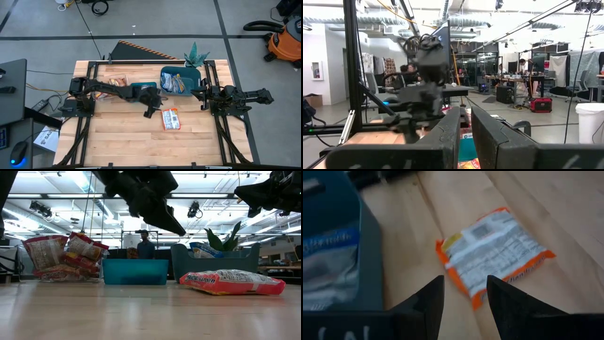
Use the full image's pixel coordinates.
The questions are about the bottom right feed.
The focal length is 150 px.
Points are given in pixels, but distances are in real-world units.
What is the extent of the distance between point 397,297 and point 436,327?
17.7cm

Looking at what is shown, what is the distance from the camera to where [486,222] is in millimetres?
227

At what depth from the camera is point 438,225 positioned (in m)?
0.284

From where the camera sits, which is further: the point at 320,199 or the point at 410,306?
the point at 320,199

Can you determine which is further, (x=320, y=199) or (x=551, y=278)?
(x=320, y=199)

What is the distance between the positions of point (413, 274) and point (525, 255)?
0.169m

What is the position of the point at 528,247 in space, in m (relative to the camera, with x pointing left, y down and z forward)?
(-0.096, -0.013, 0.199)

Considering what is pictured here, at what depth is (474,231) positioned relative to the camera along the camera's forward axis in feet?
0.726

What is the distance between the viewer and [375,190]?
0.364m

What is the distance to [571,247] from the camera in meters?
0.223

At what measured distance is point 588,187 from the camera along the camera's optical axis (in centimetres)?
26.4

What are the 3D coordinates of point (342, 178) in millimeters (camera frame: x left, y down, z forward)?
(178, -124, 238)

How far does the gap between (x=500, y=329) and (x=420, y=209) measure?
0.282 m

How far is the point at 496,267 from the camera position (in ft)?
0.637

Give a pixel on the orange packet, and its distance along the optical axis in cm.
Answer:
(496, 251), 20.3 cm

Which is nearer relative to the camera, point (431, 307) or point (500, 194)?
point (431, 307)

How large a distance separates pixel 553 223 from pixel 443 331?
0.238 meters

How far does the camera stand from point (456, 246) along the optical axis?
222mm
